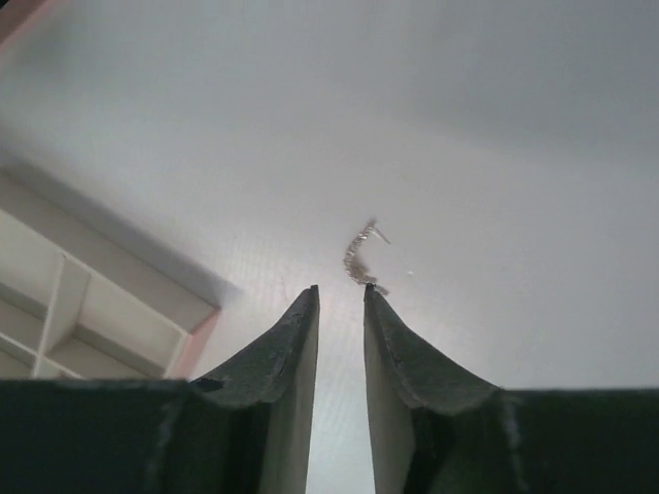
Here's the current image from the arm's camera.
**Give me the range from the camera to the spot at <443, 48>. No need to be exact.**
~19 cm.

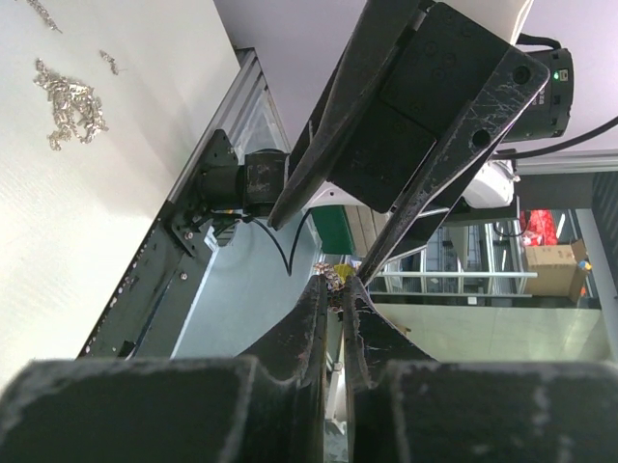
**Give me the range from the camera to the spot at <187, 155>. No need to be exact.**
~58 cm.

